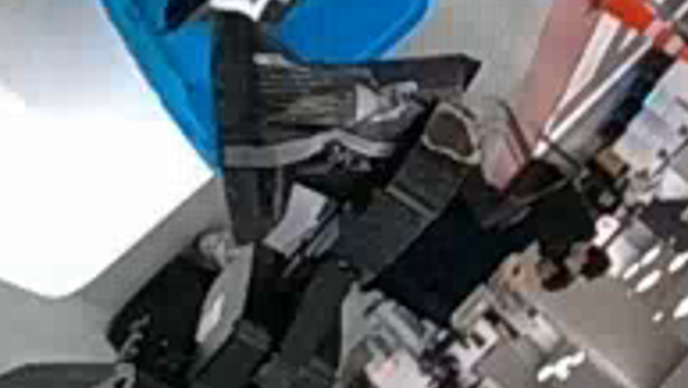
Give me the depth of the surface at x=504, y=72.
453.3 cm.
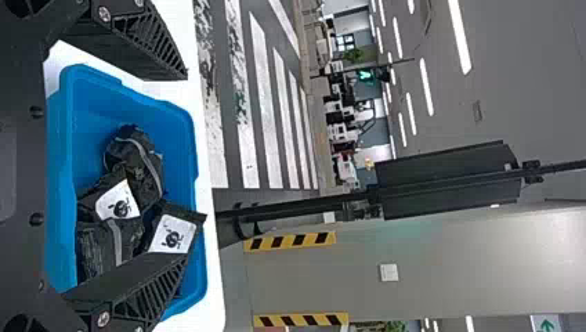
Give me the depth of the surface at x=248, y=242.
259.5 cm.
